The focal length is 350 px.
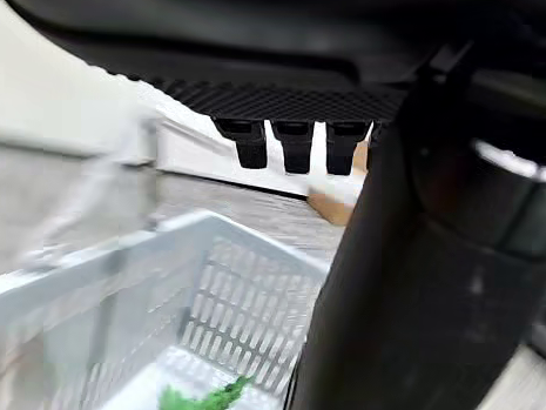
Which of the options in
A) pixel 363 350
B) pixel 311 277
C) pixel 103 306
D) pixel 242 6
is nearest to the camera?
pixel 242 6

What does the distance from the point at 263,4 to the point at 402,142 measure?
3.0 centimetres

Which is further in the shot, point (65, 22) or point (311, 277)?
point (311, 277)

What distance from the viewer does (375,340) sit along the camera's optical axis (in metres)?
0.07

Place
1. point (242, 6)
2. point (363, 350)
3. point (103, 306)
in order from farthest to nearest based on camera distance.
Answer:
1. point (103, 306)
2. point (363, 350)
3. point (242, 6)

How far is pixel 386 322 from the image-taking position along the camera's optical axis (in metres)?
0.07

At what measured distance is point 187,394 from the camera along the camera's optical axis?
0.41 m

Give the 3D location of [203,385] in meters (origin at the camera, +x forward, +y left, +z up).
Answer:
(0.426, 0.078, -0.210)

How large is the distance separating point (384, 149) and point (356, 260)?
23 millimetres

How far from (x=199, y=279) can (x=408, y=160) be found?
42.3 centimetres

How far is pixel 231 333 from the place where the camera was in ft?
1.46

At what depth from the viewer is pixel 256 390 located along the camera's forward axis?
0.43m

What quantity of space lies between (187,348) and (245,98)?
0.45m

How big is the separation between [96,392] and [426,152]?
403 millimetres

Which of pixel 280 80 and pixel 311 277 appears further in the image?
pixel 311 277

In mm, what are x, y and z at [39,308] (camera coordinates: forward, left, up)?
(268, 157, -71)

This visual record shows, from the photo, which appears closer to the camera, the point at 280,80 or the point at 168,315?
the point at 280,80

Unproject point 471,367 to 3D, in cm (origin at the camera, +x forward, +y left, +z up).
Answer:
(6.2, -3.7, -3.1)

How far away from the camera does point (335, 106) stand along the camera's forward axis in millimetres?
74

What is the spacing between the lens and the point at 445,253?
2.23 inches

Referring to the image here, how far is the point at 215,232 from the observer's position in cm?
44.3

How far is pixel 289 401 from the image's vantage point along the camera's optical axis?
11.0 cm

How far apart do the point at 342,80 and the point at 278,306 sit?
1.291 feet
